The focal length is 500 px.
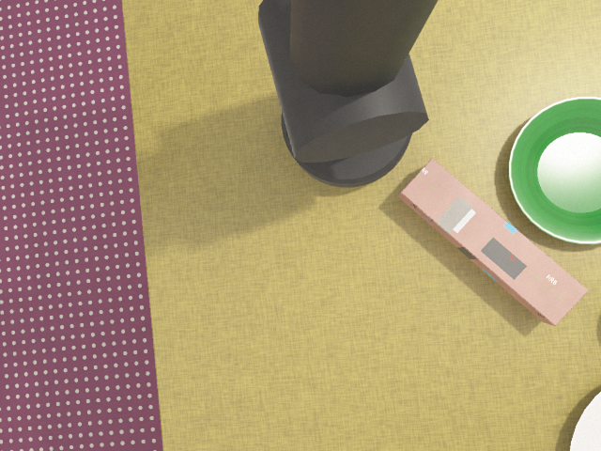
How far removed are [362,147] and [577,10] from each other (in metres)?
0.31

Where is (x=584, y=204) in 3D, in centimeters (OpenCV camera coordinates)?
(28.2, -2.1, 49.2)

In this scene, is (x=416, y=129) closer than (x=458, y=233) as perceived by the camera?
Yes

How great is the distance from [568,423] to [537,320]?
10.2cm

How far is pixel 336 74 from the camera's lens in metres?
0.29

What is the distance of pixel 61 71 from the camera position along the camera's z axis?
1.44 metres

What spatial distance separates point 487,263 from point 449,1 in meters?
0.28

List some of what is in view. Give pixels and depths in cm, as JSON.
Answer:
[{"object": "box", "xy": [493, 243], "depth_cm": 47.0}]

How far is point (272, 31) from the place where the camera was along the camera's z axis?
0.35 m

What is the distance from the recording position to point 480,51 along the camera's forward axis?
519mm

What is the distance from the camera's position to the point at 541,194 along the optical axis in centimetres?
49.6

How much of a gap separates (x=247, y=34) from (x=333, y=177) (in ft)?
0.65

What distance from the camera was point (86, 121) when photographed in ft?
4.64

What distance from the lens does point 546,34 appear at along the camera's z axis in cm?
51.2

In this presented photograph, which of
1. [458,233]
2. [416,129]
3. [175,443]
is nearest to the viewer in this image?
[416,129]

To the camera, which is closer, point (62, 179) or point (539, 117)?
point (539, 117)

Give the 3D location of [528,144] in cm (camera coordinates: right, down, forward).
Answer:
(22.6, -8.1, 49.3)

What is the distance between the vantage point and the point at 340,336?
0.52 meters
